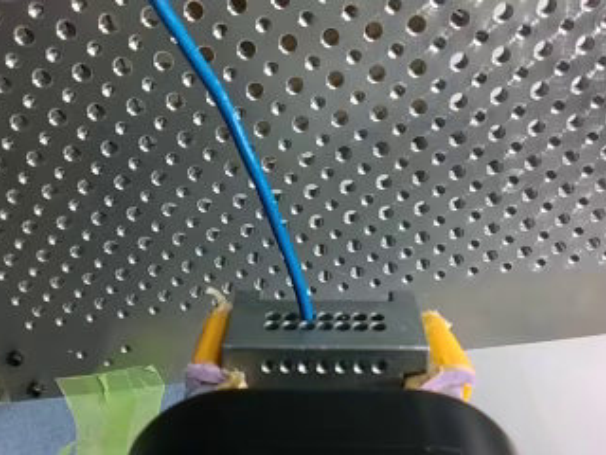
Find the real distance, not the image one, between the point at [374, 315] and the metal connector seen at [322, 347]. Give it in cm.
1.6cm

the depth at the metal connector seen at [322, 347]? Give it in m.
0.109m

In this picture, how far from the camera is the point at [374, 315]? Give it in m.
0.119m

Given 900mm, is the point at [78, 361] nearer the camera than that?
Yes

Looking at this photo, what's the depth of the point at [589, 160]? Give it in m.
0.306m

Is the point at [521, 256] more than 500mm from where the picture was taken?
No

